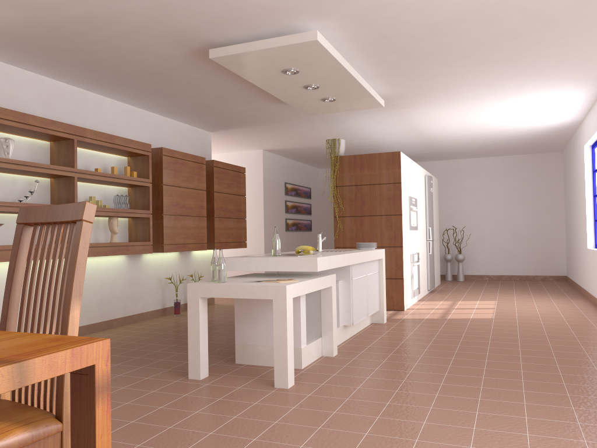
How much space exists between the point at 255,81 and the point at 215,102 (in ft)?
4.41

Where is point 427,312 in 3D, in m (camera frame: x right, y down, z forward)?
(1.56, 1.08, 6.29)

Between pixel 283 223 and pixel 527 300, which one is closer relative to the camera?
pixel 527 300

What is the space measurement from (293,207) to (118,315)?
5.23m

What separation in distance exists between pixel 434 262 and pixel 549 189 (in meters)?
3.32

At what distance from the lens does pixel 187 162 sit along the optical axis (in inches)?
249

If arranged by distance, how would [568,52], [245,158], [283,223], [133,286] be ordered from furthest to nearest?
[283,223]
[245,158]
[133,286]
[568,52]

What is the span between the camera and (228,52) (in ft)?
13.1

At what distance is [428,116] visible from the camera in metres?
6.79

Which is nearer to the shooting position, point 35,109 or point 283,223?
point 35,109

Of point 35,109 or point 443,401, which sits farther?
point 35,109

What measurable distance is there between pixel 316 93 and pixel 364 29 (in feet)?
4.09

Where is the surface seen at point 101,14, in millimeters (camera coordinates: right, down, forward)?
(-1351, -1435, 3539)

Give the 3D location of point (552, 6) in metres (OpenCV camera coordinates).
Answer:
(1.75, -1.49, 3.56)

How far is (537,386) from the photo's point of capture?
3.18 m

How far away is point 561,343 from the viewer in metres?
4.38

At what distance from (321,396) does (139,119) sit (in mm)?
4275

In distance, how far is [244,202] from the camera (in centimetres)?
767

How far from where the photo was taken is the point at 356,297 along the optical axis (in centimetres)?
472

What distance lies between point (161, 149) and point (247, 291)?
3102 millimetres

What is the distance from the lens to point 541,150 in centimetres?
978

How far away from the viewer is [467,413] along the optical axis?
107 inches

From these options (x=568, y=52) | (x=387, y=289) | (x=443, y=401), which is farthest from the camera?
(x=387, y=289)
